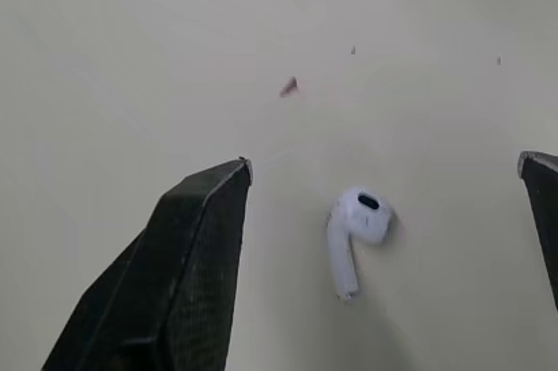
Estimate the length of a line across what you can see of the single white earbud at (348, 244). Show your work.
Actual size ≈ 2.3 cm
Edges: (332, 277), (374, 193)
Apparent size = √((374 - 332)² + (277 - 193)²) = 94 px
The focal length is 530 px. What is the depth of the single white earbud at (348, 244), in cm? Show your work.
Distance = focal length · actual size / apparent size = 530 · 2.3 / 94 = 13.0 cm
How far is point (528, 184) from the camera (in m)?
0.102
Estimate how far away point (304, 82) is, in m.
0.147
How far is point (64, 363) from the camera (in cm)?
5.8
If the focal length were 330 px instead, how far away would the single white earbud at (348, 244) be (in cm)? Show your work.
Distance = focal length · actual size / apparent size = 330 · 2.3 / 94 = 8.1 cm
